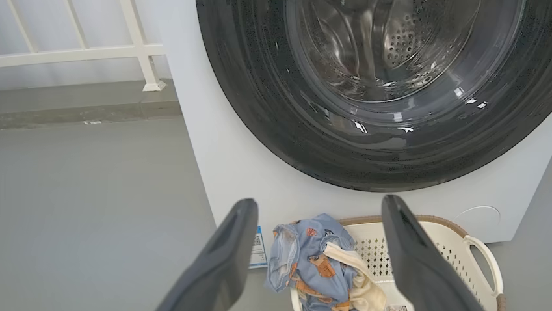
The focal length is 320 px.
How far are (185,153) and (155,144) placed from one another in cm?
13.4

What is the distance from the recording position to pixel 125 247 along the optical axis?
0.736 m

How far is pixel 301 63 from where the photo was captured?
16.67 inches

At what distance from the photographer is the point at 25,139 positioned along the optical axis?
123.0 cm

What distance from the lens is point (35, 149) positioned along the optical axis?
1153 millimetres

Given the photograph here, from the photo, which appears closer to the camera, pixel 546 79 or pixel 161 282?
pixel 546 79

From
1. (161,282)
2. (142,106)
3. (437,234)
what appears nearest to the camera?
(437,234)

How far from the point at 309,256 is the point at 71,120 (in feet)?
3.868

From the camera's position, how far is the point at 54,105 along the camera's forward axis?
1273mm

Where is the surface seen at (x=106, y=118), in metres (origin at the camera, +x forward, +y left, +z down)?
(1.283, 0.615, -0.137)

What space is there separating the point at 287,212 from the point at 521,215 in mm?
453

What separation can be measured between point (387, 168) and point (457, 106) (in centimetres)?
13.8

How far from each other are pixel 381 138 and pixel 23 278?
73.9 centimetres

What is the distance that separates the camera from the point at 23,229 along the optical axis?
0.825 m

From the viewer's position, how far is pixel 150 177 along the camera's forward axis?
37.06 inches

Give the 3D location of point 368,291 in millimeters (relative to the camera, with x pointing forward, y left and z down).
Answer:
(453, -133, 198)

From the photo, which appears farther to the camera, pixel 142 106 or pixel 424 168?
pixel 142 106

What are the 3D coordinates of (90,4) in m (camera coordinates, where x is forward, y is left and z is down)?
(1.133, 0.602, -0.493)

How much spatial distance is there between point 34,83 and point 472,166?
5.146 ft

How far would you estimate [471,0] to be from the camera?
39.2 centimetres

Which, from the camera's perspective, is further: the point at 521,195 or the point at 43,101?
the point at 43,101

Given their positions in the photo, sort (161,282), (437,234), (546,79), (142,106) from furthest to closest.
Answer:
(142,106)
(161,282)
(437,234)
(546,79)

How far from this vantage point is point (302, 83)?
1.394 ft
